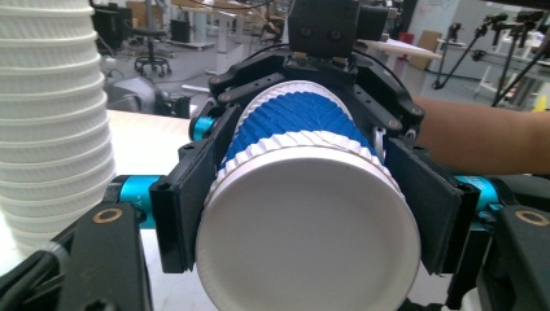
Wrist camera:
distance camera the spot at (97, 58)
approx. 189 millimeters

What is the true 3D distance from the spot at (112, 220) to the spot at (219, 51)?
approx. 2825 millimeters

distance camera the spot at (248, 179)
approx. 73 millimeters

